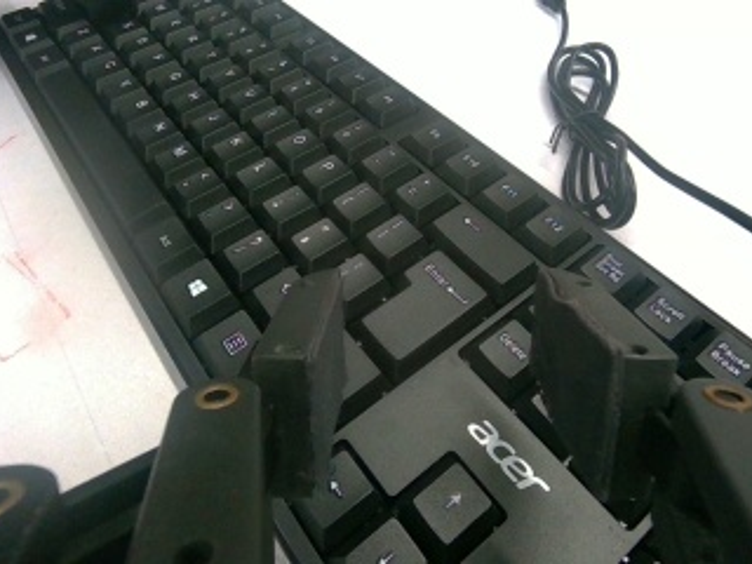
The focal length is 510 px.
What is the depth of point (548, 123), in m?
0.229
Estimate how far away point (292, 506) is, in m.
0.119
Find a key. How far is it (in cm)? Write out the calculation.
Location: (438, 309)
Endpoints: (378, 360), (464, 274)
Span in pixels = √((464 - 378)² + (360 - 274)²) = 122 px
Physical span ≈ 3.6 cm
Depth = focal length · physical span / span in pixels = 510 · 3.6 / 122 = 15.0 cm
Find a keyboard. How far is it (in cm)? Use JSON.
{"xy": [264, 168], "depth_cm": 18.0}
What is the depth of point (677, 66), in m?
0.257
